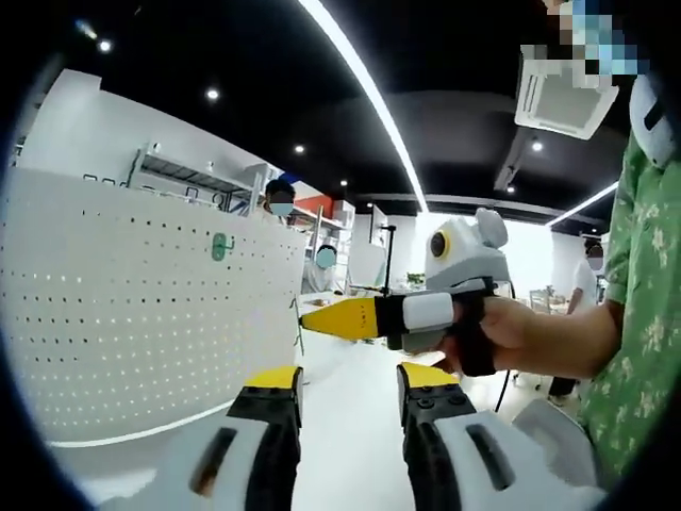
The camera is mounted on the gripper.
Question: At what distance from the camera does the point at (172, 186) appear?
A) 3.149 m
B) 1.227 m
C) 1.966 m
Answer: C) 1.966 m

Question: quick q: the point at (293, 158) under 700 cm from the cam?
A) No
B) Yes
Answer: B) Yes

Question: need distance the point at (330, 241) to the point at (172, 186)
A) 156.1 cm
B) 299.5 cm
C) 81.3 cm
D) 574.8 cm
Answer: B) 299.5 cm

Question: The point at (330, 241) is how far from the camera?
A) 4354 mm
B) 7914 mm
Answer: A) 4354 mm

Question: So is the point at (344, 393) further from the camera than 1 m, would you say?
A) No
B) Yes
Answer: A) No

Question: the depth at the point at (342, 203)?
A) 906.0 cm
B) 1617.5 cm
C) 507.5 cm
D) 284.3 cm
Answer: C) 507.5 cm

